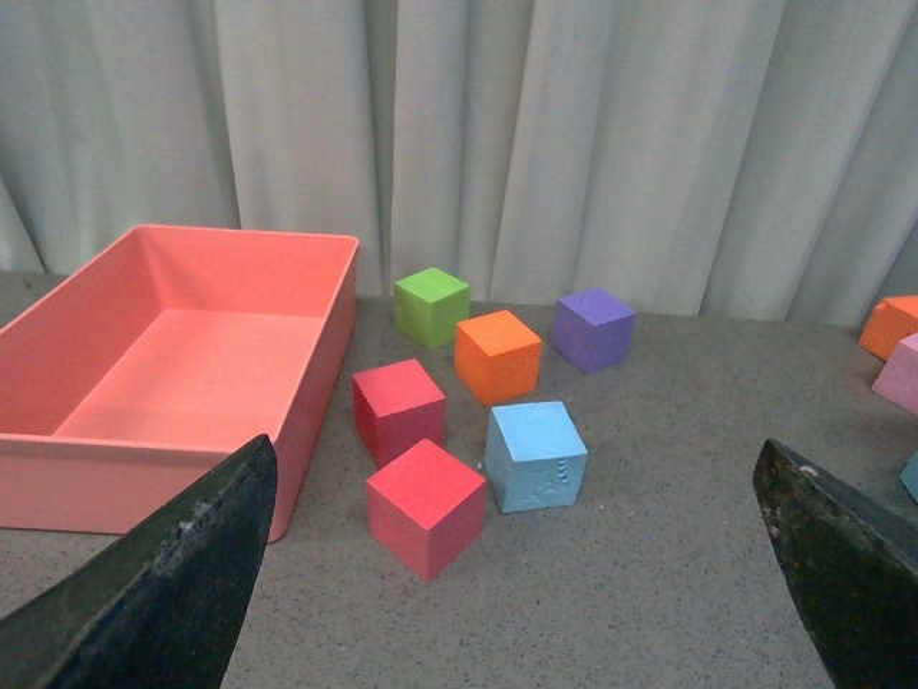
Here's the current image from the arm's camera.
**How big is the sideways gap from the hand to the red bin at (323, 361), and which way?
A: 12.2 cm left
B: 12.2 cm right**
A: 12.2 cm left

**Does the TCP fall short of the red bin at (323, 361) after 24 cm along its heading?
A: Yes
B: No**
A: Yes

